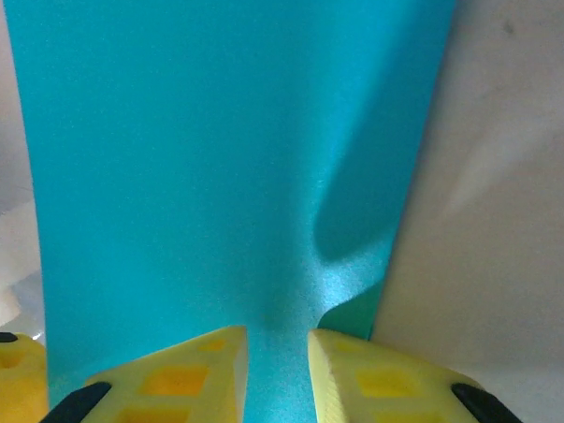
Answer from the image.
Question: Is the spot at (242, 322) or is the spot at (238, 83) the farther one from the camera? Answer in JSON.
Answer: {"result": "spot at (242, 322)"}

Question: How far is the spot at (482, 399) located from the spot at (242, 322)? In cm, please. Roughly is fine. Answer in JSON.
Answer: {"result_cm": 6}

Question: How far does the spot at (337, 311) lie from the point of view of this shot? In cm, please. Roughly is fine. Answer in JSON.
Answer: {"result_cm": 8}

